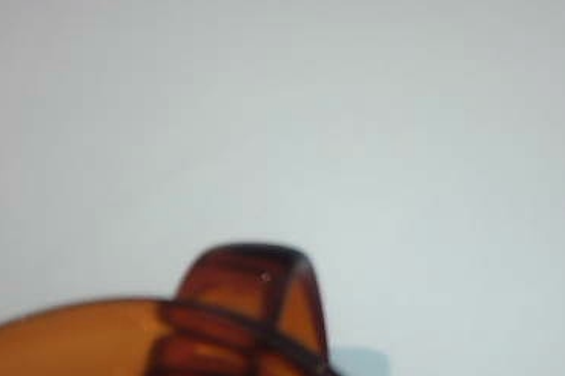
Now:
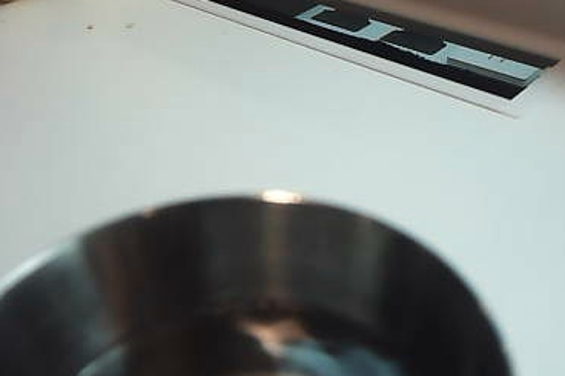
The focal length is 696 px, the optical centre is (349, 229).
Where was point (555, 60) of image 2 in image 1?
out of view
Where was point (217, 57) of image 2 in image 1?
out of view
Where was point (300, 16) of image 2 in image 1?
out of view
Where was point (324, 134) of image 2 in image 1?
out of view
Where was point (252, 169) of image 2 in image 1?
out of view
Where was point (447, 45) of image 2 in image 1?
out of view
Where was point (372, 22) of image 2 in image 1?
out of view
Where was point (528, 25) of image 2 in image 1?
out of view
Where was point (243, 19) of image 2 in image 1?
out of view
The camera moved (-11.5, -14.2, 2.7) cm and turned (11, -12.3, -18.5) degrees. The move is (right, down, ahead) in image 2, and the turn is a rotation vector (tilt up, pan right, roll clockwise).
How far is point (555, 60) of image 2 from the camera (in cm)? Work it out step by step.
Same point in image 1: out of view, so can't triangulate
Estimated depth: about 44.9 cm
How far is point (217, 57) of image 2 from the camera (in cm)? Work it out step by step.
Same point in image 1: out of view, so can't triangulate
Estimated depth: about 48.0 cm
